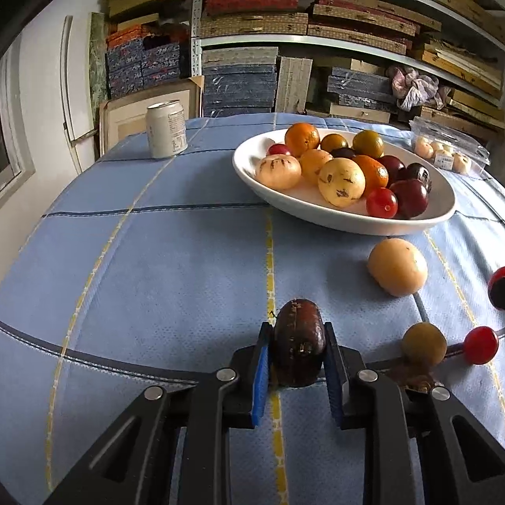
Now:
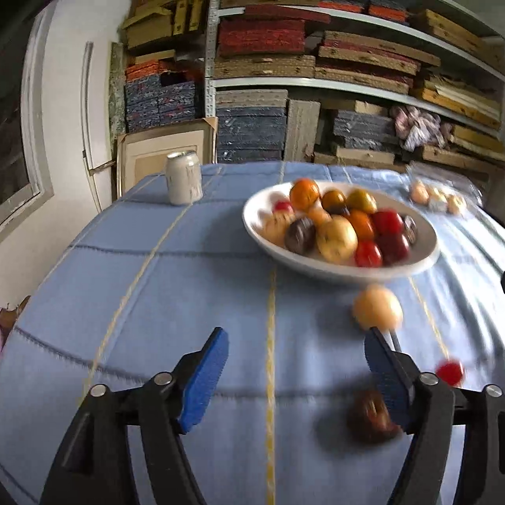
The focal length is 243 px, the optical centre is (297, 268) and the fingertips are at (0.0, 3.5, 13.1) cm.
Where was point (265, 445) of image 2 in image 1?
[272, 447]
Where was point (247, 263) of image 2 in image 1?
[238, 212]
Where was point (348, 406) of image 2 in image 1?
[372, 388]
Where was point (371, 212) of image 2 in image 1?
[379, 156]
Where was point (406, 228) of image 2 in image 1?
[419, 177]
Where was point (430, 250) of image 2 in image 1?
[449, 203]
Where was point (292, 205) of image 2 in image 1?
[289, 148]
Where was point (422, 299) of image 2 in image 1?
[443, 257]
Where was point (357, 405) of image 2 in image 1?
[388, 384]
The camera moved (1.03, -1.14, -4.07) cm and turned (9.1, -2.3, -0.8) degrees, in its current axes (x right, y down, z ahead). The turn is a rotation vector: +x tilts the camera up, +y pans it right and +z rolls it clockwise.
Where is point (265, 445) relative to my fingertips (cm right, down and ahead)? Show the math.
Match in image 1: (272, 447)
Lens distortion: too large to triangulate
Depth by eye ≈ 12.4 cm
Right of the camera ≈ -2.1 cm
Down from the camera ≈ 11.3 cm
Offset = (right, down, depth) − fingertips = (-2.1, 11.3, 12.4) − (0.0, 3.5, 13.1) = (-2.1, 7.8, -0.7) cm
Is that point where the fingertips would close? no
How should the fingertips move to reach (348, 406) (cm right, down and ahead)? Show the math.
Match in image 1: (372, 388)
Lens distortion: large, but it mostly cancels out here
Without the rotation = (372, 388) rotated by (-9.1, 2.3, 0.8) degrees = (389, 444)
Disparity in x = 389 − 348 = 41 px
Pixels from centre = 389 − 297 = 92 px
Depth = (focal length × move right − pixels from centre × move ahead) ÷ disparity = (243 × 1.03 − 92 × (-4.07)) ÷ 41 = (250.29 − (-374.44)) ÷ 41 = 624.73 ÷ 41 = 15.2 cm
Right of the camera ≈ 3.7 cm
Down from the camera ≈ 10.0 cm
Offset = (right, down, depth) − fingertips = (3.7, 10.0, 15.2) − (0.0, 3.5, 13.1) = (3.7, 6.5, 2.1) cm
Is that point where the fingertips would close? no
